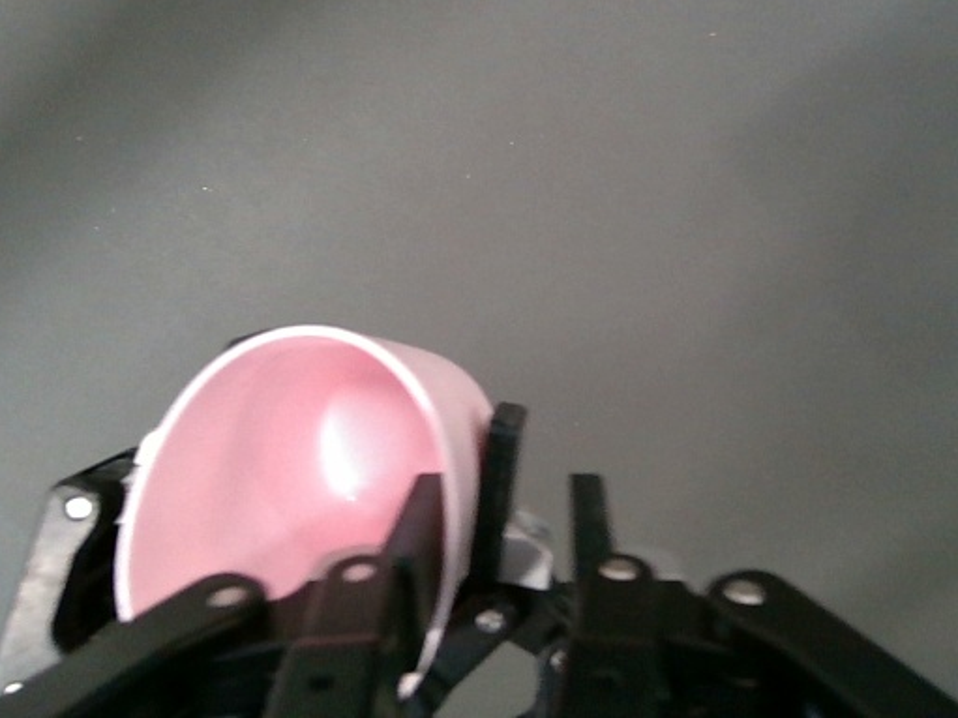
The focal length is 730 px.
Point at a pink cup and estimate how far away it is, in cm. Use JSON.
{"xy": [278, 469], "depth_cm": 18.8}
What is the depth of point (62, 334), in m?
0.618
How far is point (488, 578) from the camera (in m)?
0.160
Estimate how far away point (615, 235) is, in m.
0.561
